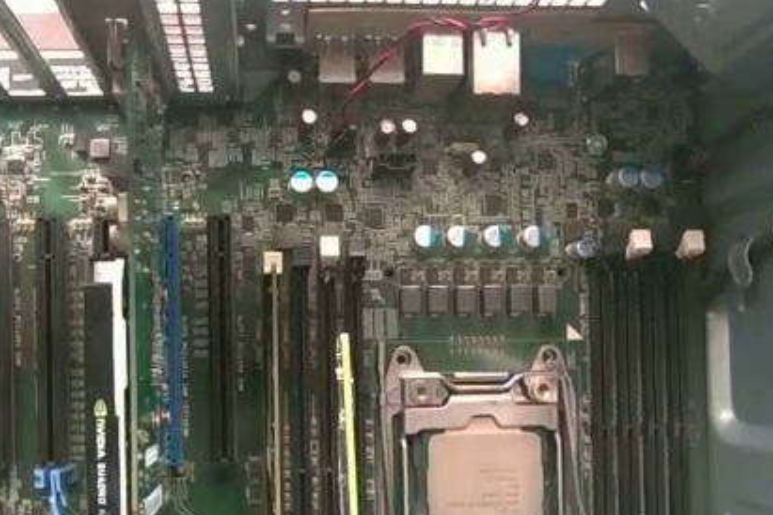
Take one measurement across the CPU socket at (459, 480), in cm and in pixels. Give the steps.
Physical size ≈ 7.5 cm
Edge pixels: (378, 485), (577, 475)
Size in pixels = √((577 − 378)² + (485 − 475)²) = 199 px
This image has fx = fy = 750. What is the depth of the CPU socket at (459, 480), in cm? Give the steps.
Distance from the camera = focal length × physical size ÷ size in pixels = 750 × 7.5 ÷ 199 = 28.3 cm
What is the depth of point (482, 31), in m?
0.253
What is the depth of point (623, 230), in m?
0.283
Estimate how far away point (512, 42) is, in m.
0.255
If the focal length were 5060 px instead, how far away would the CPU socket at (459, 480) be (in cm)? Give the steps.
Distance from the camera = focal length × physical size ÷ size in pixels = 5060 × 7.5 ÷ 199 = 190.7 cm
